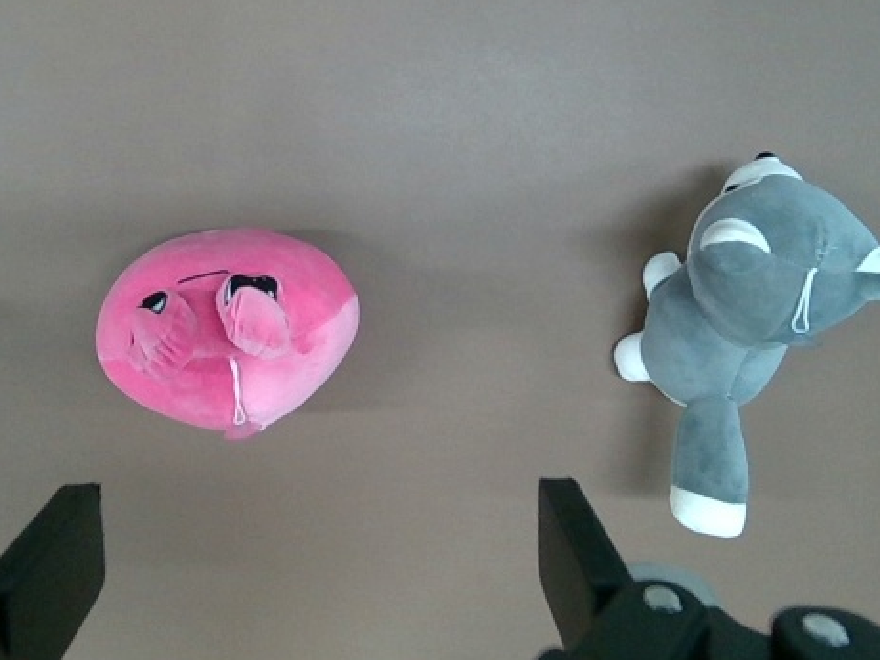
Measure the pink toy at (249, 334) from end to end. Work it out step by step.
Physical span: about 16.6 cm
Edges: (113, 286), (337, 365)
Apparent span = sqrt((337 - 113)^2 + (365 - 286)^2) = 238 px
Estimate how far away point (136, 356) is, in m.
0.447
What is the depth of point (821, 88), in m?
0.607
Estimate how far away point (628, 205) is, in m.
0.618
